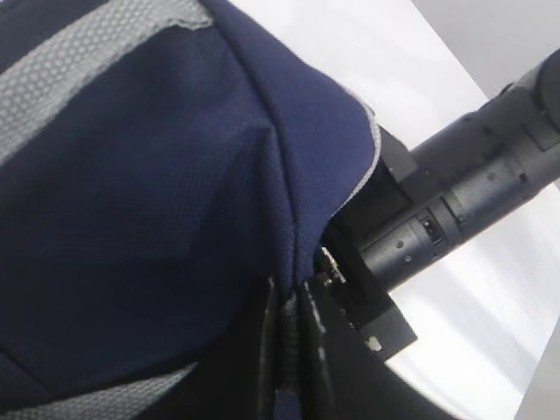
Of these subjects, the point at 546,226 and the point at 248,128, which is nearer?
the point at 248,128

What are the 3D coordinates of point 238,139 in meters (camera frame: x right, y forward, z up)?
(-0.011, 0.111, 0.015)

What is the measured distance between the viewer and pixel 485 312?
0.500 m

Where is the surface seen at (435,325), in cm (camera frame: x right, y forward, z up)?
(16.2, 45.2, -13.5)

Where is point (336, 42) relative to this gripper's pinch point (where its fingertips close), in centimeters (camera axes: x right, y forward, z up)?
(7.3, 45.9, 24.1)

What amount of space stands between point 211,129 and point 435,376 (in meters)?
0.402

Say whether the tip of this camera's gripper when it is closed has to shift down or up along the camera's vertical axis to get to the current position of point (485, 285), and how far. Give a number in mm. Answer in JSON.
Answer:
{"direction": "down", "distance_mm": 73}

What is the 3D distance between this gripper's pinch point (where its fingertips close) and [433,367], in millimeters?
365

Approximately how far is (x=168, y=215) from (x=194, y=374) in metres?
0.054

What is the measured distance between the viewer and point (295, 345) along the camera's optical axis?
10.2 centimetres

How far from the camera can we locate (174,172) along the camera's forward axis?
0.115m

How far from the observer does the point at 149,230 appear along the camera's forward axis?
11.9 centimetres

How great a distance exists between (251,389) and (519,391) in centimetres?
52.1

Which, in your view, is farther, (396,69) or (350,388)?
(396,69)

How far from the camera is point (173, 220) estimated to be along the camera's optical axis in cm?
11.8

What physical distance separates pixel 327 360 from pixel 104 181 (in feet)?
0.245

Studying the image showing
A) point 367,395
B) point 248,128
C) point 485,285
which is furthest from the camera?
point 485,285

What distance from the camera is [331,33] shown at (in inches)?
22.92

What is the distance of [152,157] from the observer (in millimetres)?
115

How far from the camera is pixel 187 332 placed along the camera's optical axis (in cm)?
12.2

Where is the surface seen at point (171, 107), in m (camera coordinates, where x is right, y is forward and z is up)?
(-0.029, 0.115, 0.024)

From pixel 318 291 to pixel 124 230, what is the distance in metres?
0.055

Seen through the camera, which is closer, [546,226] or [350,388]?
[350,388]

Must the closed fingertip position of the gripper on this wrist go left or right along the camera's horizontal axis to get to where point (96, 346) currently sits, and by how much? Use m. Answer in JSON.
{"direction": "left", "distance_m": 0.052}

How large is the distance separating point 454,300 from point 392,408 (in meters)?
0.466

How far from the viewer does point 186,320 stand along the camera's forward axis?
123mm

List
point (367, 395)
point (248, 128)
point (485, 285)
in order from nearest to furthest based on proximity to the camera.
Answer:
1. point (367, 395)
2. point (248, 128)
3. point (485, 285)
